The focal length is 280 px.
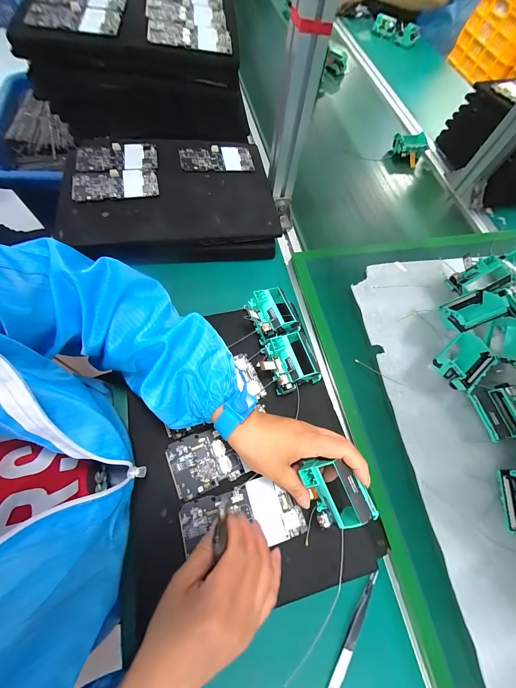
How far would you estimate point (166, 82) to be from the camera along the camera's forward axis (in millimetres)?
455

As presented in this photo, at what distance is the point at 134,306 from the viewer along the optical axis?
11.98 inches

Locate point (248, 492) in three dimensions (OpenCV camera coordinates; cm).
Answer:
(-1.1, 17.0, 31.4)

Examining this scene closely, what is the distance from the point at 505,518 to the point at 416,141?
768 millimetres

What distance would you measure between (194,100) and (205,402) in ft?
1.779

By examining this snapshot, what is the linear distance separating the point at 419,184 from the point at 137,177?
662 millimetres

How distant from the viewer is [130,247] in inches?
16.89

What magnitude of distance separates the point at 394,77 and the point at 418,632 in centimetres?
156.7

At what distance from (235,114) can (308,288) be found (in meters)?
0.364

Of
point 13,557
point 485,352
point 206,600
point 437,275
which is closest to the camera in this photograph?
point 13,557

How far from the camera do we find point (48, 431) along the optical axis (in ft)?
0.611

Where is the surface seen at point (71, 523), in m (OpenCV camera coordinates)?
(-0.135, 0.130, 0.199)

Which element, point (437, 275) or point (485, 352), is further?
point (437, 275)

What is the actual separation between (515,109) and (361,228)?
31.2 cm

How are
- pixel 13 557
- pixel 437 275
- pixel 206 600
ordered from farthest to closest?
pixel 437 275 → pixel 206 600 → pixel 13 557

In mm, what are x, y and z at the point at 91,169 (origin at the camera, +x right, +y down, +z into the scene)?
(-272, -285, 450)

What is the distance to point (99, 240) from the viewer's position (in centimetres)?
41.4

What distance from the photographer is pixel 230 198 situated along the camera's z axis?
1.533ft

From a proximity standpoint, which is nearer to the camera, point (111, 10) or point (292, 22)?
point (292, 22)

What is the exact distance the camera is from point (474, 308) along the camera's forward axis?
435 mm

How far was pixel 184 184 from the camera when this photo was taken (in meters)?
0.469

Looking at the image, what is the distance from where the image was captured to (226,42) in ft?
1.416

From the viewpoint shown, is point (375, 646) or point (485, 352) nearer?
point (375, 646)
